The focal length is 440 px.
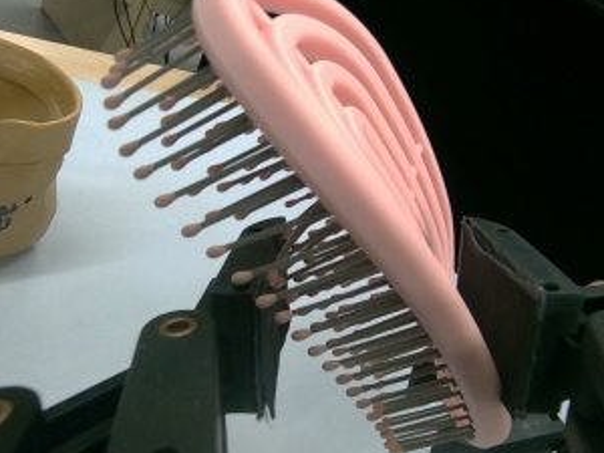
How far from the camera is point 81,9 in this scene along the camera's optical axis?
1560 millimetres

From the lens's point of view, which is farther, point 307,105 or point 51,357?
point 51,357

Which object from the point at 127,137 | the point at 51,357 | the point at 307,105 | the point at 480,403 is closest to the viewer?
the point at 307,105

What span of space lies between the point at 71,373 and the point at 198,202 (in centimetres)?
15.5

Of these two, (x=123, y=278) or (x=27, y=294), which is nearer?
(x=27, y=294)

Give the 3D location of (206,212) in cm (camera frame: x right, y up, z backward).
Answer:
(-6.7, 1.0, -31.1)

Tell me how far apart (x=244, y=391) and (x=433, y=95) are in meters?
1.232

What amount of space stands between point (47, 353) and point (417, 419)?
0.498ft

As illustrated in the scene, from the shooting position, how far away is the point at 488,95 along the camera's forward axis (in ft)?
3.490

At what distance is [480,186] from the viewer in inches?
43.31

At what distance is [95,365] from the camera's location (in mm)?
191

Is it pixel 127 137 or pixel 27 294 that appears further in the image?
pixel 127 137

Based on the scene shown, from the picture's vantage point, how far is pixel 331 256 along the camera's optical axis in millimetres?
72

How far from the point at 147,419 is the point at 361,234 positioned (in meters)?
0.036

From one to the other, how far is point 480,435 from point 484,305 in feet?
0.129

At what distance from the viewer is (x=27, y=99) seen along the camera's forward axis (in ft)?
0.669

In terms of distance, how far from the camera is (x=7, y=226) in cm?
18.6

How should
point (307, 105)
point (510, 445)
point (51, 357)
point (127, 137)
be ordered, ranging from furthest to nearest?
point (127, 137) > point (51, 357) > point (510, 445) > point (307, 105)

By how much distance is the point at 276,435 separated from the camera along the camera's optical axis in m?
0.209

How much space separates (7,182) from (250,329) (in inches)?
5.65

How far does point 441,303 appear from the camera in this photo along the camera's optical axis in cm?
6.8

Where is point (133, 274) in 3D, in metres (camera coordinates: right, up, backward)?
(-0.089, -0.026, -0.238)

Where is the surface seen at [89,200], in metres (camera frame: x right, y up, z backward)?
(-0.124, 0.015, -0.263)
